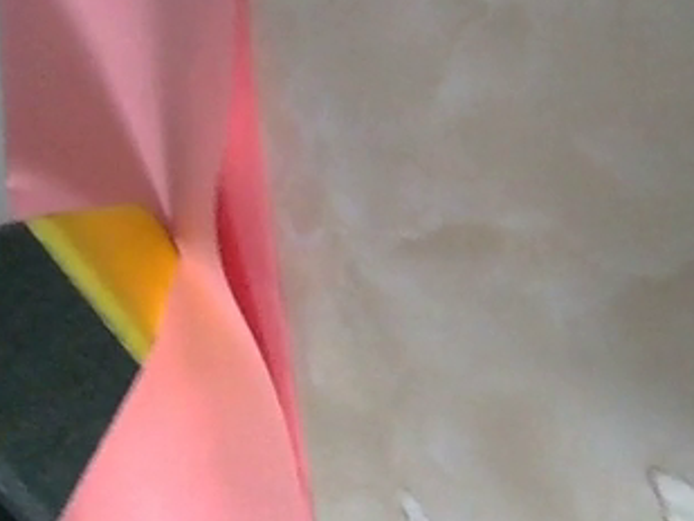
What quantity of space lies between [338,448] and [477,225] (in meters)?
0.06

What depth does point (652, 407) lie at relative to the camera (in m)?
0.10

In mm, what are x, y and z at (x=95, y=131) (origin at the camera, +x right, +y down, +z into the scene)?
(-66, -34, 230)

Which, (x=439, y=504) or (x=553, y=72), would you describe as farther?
(x=439, y=504)

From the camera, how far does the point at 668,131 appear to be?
0.317 ft

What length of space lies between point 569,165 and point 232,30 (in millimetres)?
83

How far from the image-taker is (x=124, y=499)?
257 mm

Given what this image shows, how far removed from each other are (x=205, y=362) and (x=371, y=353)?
62 mm

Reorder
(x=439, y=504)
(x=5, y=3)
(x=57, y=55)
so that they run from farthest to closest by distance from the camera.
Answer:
1. (x=5, y=3)
2. (x=57, y=55)
3. (x=439, y=504)

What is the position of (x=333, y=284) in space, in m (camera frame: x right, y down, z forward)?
(-0.002, 0.004, 0.153)

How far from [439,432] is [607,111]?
0.190 feet

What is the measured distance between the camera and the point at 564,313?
113mm

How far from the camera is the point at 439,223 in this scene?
129 millimetres

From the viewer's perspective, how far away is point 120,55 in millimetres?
210

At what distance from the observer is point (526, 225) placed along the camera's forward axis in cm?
11.6

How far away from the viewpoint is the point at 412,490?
5.70 inches

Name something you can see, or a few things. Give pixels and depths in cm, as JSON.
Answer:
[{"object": "paper", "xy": [135, 77], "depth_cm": 20.4}]

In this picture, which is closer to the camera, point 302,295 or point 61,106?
point 302,295
